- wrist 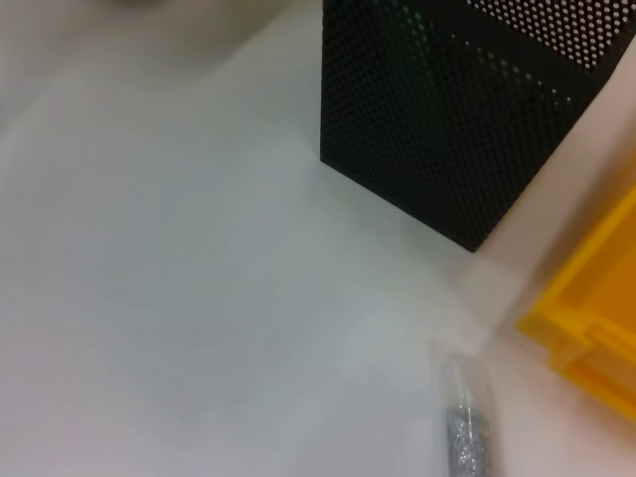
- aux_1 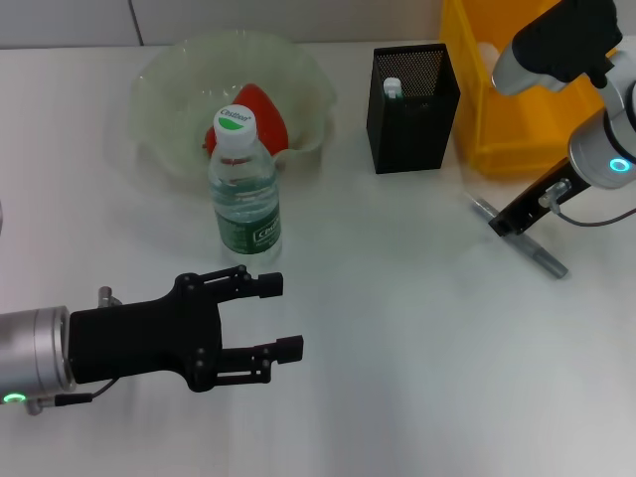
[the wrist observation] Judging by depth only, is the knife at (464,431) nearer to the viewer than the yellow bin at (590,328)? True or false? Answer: False.
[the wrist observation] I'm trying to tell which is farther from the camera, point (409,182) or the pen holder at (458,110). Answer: Point (409,182).
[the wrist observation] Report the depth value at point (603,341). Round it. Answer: 7 inches.
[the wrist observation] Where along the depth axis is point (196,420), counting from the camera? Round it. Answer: 8 inches.
